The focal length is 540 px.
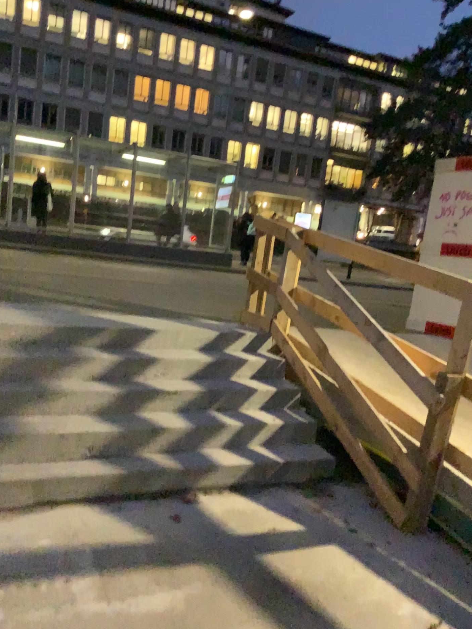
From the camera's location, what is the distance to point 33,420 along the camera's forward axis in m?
3.44

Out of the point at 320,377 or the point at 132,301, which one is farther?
the point at 132,301

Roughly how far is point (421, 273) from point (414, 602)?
187 centimetres

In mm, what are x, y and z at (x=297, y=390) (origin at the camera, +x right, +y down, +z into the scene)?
(514, 631, 4490)

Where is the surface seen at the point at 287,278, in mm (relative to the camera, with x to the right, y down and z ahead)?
(452, -316, 4716)

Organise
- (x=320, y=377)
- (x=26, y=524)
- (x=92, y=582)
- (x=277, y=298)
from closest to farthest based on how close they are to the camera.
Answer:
(x=92, y=582) → (x=26, y=524) → (x=320, y=377) → (x=277, y=298)

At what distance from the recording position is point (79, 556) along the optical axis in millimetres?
2708

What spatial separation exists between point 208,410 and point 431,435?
159 cm

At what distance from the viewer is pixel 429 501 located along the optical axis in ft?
10.7

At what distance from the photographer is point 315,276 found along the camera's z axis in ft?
13.9

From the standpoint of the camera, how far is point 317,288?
4178mm

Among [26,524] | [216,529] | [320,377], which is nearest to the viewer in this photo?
[26,524]

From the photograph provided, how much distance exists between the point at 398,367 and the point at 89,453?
199cm

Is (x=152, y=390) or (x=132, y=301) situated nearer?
(x=152, y=390)

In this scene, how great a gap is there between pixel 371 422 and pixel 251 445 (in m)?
0.84

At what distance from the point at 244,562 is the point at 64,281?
2.91 meters

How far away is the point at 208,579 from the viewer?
8.67 ft

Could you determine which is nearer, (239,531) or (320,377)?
(239,531)

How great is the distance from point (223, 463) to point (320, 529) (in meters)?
0.75

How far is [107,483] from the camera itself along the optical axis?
10.5 feet

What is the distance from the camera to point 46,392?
3.65m

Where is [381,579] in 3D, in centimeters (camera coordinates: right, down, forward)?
(75, 137, 278)

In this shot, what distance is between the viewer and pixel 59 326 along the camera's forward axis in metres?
4.13
